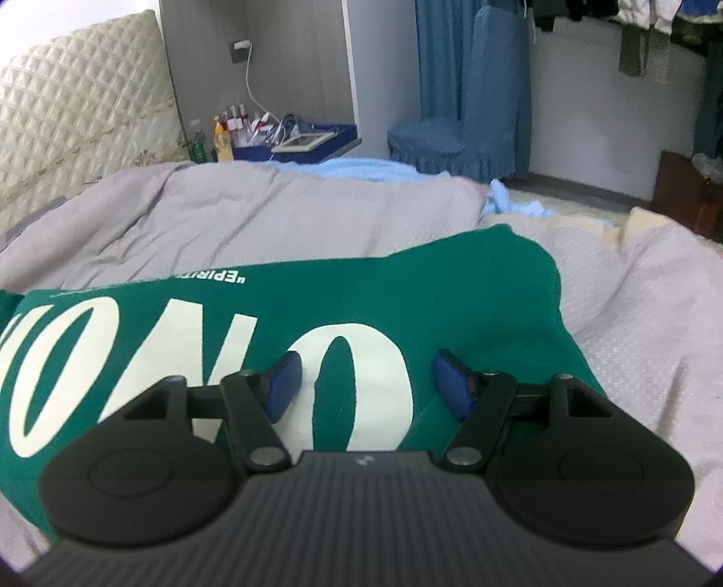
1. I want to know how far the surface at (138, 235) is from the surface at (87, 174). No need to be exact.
~0.55 m
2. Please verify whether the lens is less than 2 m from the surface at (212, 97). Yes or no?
Yes
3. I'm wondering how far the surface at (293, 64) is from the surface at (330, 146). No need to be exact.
~0.47 m
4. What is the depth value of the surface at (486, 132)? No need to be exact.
~1.16 m
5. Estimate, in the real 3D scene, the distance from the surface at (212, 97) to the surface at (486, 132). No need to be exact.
~1.08 m
